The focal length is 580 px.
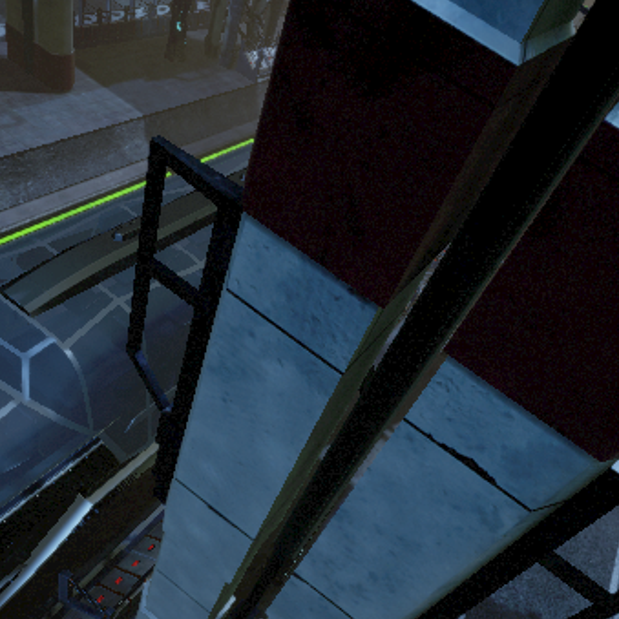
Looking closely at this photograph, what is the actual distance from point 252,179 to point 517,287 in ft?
4.05

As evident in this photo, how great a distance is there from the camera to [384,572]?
356 cm

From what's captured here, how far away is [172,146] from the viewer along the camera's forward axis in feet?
11.2

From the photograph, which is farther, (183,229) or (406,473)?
(183,229)

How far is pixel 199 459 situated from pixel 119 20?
2302 cm

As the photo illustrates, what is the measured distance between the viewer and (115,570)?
969 centimetres

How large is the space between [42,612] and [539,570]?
999 cm

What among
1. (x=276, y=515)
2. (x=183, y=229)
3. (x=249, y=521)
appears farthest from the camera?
(x=183, y=229)

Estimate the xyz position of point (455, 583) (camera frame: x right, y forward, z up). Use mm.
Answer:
(915, 3440, -1711)

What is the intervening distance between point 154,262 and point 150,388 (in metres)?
1.19

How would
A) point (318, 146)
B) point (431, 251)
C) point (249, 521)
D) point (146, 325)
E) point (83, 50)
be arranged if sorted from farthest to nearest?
point (83, 50), point (146, 325), point (249, 521), point (431, 251), point (318, 146)

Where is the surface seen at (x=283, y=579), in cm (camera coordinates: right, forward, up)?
(-45, 1042, -499)

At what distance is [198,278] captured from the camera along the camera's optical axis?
970 centimetres

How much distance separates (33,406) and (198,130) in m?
17.1

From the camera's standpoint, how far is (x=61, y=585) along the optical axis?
8905 mm

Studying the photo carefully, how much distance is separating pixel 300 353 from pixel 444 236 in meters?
0.94

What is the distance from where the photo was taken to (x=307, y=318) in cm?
290

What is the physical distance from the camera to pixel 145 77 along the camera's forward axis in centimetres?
2231

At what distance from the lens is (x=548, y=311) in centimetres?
214

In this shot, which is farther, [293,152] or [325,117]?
[293,152]

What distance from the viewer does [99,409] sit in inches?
417

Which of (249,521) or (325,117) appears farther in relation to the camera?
(249,521)

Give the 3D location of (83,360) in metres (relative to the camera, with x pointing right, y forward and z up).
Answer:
(-3.42, 9.24, -0.83)
